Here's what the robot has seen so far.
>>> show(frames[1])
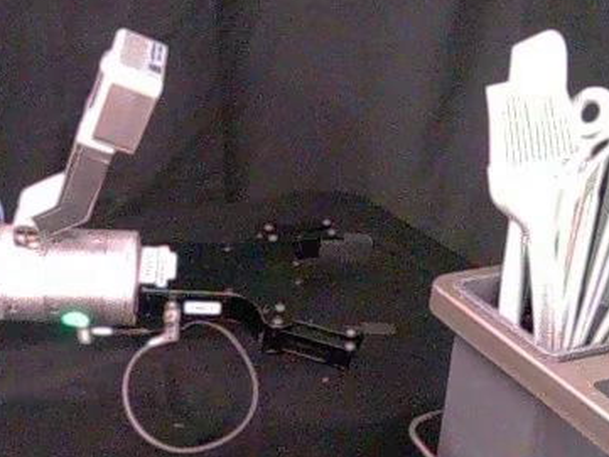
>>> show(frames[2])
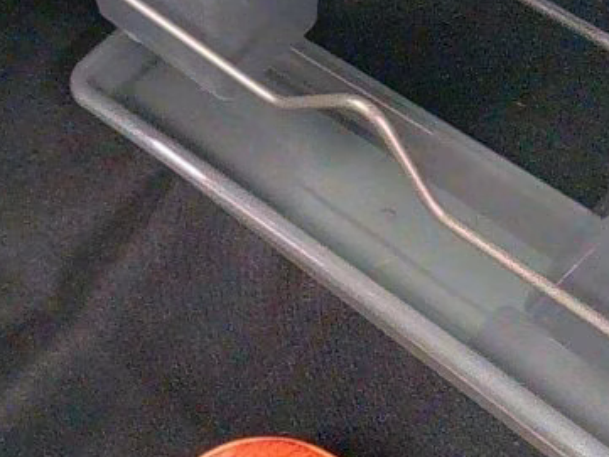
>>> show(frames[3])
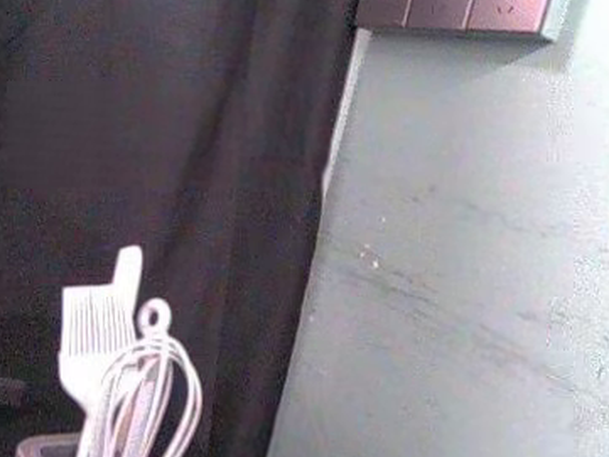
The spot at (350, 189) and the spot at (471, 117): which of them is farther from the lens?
The spot at (350, 189).
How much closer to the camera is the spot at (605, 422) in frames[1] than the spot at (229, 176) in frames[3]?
714 millimetres.
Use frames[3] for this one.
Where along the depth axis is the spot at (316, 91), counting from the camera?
932 millimetres.
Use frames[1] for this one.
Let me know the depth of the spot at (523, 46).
307 millimetres.
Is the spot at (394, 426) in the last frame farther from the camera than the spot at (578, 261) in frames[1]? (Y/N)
Y.
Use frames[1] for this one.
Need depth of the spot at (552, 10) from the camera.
851 millimetres.
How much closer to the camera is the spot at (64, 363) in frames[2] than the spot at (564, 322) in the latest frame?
513 millimetres.
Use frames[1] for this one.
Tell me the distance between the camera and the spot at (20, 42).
687 millimetres.
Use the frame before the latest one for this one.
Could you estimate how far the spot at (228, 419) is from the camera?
205 millimetres.
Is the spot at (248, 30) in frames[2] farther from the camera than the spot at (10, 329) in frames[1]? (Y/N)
N.
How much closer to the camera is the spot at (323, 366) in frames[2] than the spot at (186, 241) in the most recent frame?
722 millimetres.
